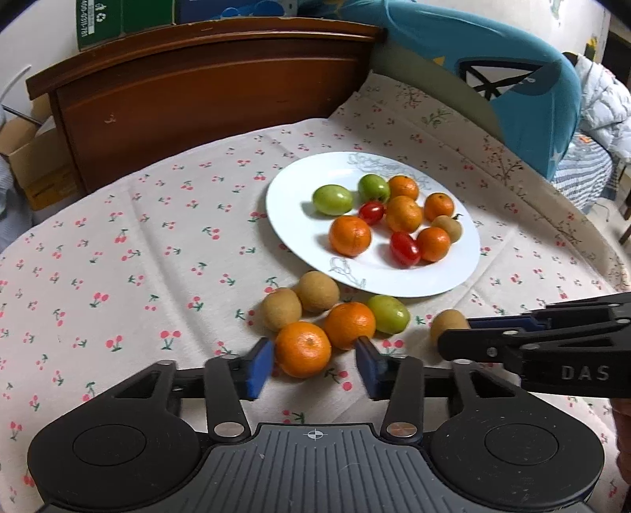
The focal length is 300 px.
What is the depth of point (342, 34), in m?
0.311
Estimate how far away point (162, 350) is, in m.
0.166
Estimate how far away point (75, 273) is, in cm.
19.0
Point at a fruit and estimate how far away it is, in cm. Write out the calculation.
Pixel: (349, 321)
Edge pixels: (328, 336), (372, 311)
Apparent span = sqrt((372 - 328)**2 + (336 - 311)**2) = 51 px
Actual span ~ 3.1 cm
Distance from the camera = focal length * actual span / apparent span = 300 * 3.1 / 51 = 18.2 cm
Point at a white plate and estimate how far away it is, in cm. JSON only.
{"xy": [301, 227], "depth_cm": 23.8}
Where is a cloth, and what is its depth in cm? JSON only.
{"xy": [163, 264], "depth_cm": 20.8}
